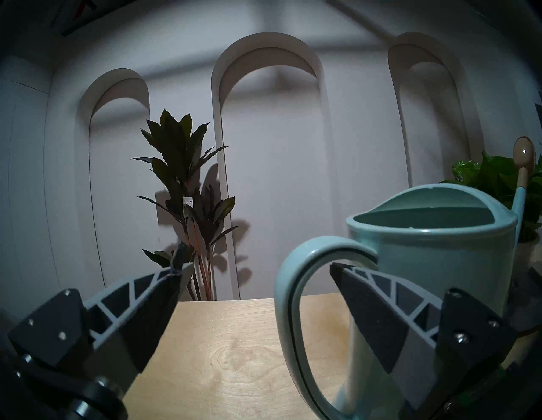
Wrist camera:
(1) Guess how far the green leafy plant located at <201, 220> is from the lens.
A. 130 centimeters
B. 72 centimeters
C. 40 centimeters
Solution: A. 130 centimeters
